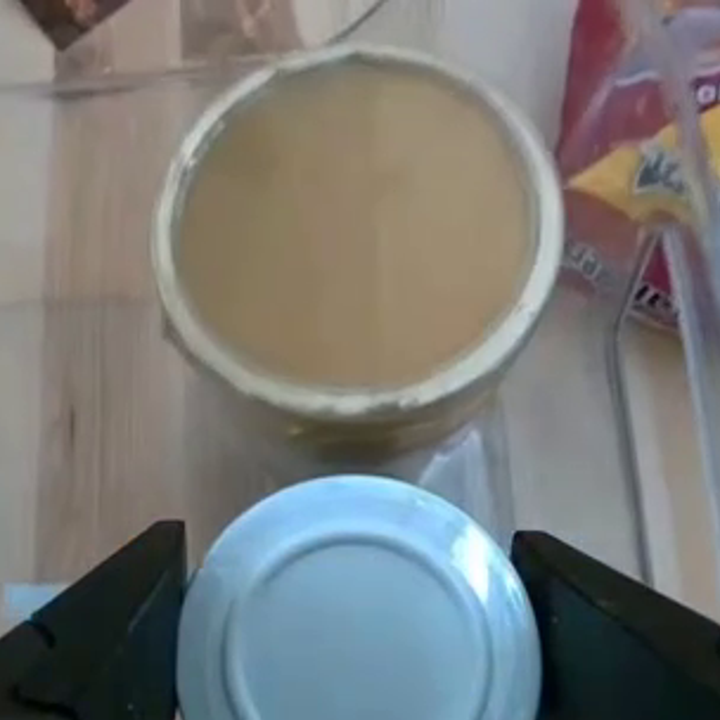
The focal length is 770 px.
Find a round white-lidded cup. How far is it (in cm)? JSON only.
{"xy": [361, 659], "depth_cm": 8.8}
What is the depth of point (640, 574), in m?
0.203
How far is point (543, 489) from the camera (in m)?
0.210
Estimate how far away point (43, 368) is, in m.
0.234
